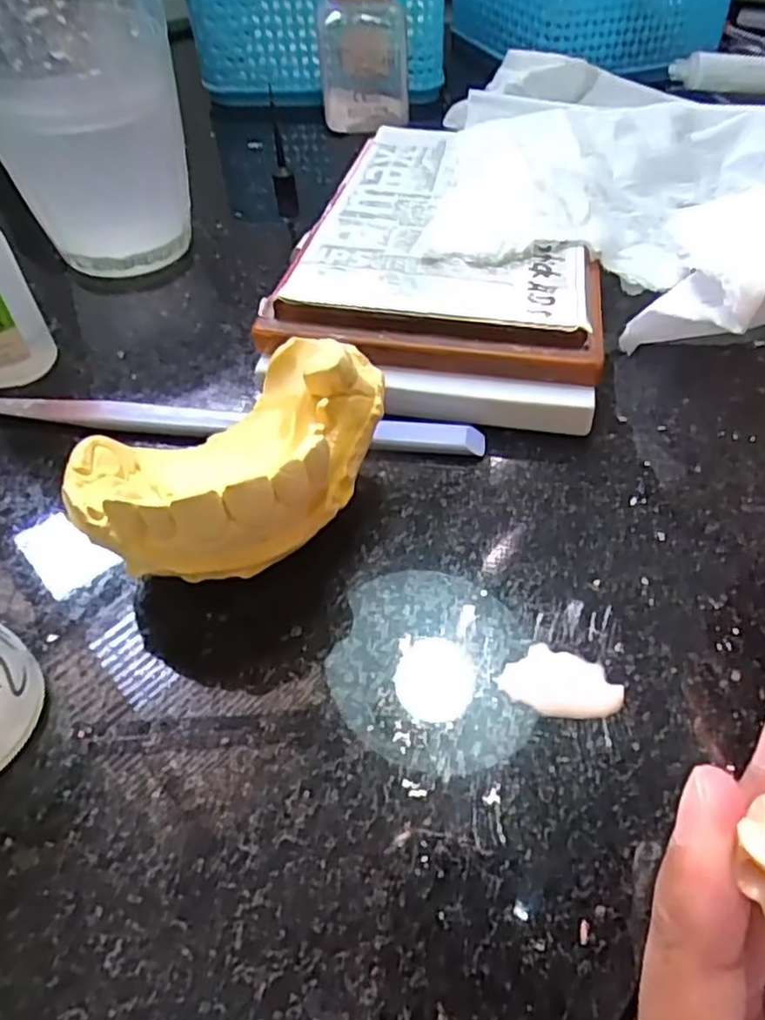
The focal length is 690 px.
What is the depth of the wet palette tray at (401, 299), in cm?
23.4
